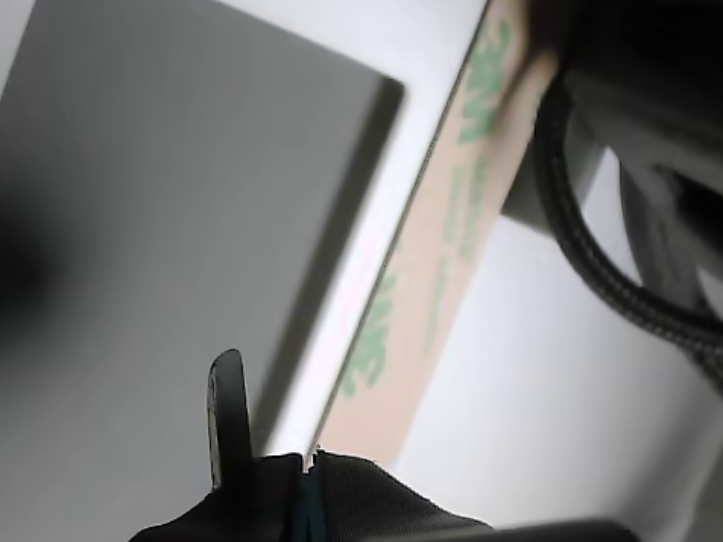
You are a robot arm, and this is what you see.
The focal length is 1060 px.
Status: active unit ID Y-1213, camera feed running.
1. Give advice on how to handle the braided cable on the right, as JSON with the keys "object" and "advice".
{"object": "braided cable", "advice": "Grip it gently, and avoid yanking it or bending it sharply."}
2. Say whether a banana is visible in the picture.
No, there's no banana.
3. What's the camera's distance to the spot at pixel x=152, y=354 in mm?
The range from the camera to the spot at pixel x=152, y=354 is 156 millimeters.
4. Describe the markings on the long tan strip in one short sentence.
It has green printed lettering repeated along its length.
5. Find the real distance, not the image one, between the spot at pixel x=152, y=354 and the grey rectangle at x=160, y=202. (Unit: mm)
Measured in 3D, the distance from the spot at pixel x=152, y=354 to the grey rectangle at x=160, y=202 is 26 millimeters.
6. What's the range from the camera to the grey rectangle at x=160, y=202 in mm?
The estimated depth of the grey rectangle at x=160, y=202 from the camera is 144 millimeters.
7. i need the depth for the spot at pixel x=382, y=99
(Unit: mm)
The estimated depth of the spot at pixel x=382, y=99 from the camera is 172 millimeters.
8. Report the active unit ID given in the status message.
Y-1213
